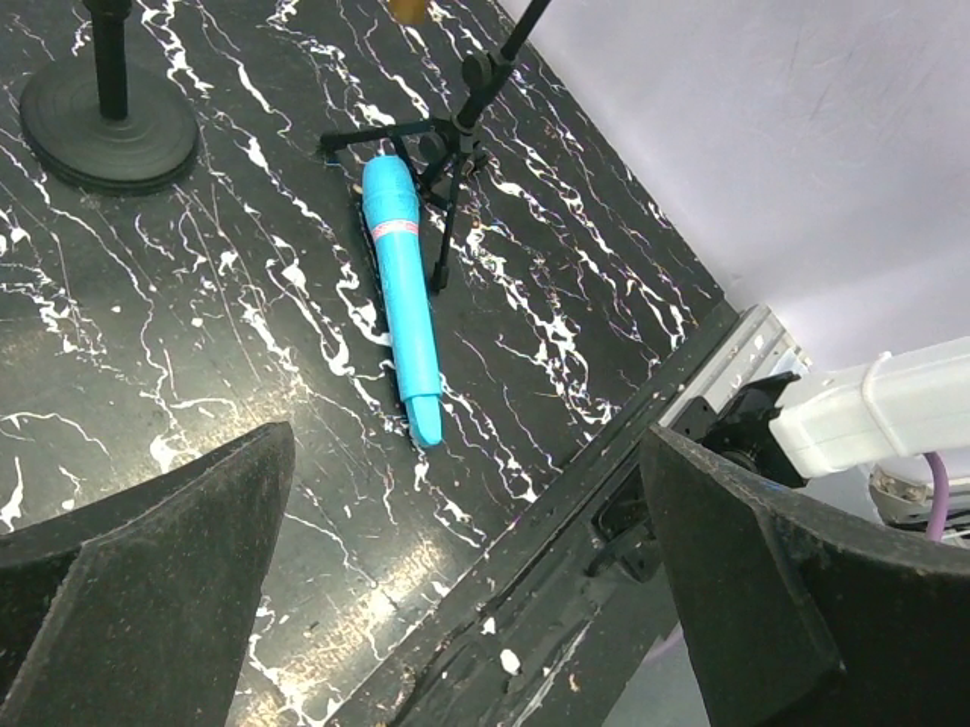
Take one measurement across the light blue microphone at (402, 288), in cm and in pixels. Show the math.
Actual size ≈ 23.6 cm
Endpoints: (383, 156), (425, 445)
Apparent size = sqrt((425 - 383)^2 + (445 - 156)^2) = 292 px
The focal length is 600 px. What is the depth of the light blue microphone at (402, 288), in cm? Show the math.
Depth = focal length * actual size / apparent size = 600 * 23.6 / 292 = 48.5 cm
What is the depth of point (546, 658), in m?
0.440
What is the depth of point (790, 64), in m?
0.549
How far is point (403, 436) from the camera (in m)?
0.447
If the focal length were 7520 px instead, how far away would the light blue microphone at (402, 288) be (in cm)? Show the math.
Depth = focal length * actual size / apparent size = 7520 * 23.6 / 292 = 607.8 cm
